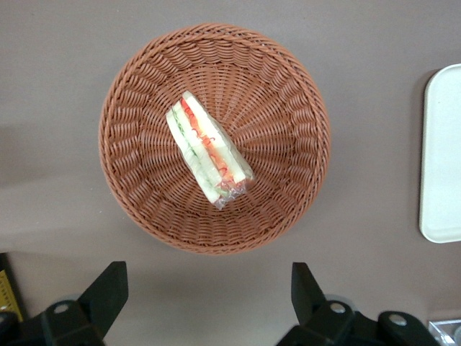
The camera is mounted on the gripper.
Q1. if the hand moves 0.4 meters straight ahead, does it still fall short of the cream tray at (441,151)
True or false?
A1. false

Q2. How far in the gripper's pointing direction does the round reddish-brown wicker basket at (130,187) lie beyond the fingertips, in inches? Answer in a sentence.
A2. The approach-axis offset between the TCP and the round reddish-brown wicker basket at (130,187) is 8.6 inches.

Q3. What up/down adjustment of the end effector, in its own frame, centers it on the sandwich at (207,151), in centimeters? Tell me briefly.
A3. Go 5.5 centimeters up.

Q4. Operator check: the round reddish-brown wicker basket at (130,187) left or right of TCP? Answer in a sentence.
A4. To bring the tool in line with the round reddish-brown wicker basket at (130,187), nudge it left.

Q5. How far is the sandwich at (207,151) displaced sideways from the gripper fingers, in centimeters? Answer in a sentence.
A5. With respect to the gripper tips, the lateral displacement of the sandwich at (207,151) is 1.4 centimeters to the left.

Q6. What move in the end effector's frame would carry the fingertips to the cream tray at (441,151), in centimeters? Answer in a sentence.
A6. Go 32.0 centimeters to the right, 4.8 centimeters up and 25.4 centimeters forward.

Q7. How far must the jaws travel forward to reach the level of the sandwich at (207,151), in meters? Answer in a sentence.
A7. Along where the gripper points, the separation between its tips and the sandwich at (207,151) is 0.150 meters.

